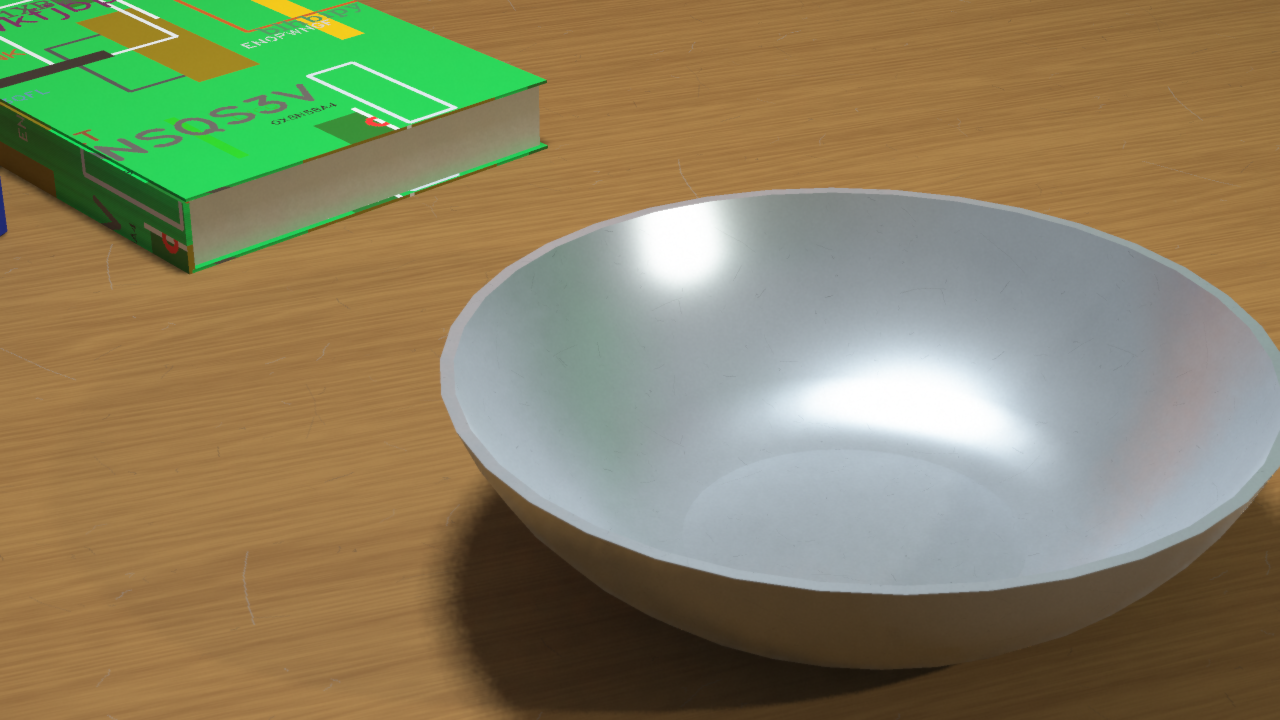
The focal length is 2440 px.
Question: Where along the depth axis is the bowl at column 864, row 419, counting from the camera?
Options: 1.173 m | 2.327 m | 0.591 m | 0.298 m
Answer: 0.591 m

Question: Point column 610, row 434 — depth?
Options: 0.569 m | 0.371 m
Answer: 0.569 m

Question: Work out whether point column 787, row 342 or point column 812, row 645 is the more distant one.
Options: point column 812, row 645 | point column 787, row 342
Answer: point column 787, row 342

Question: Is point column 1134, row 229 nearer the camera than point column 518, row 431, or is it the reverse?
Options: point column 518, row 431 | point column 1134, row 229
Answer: point column 518, row 431

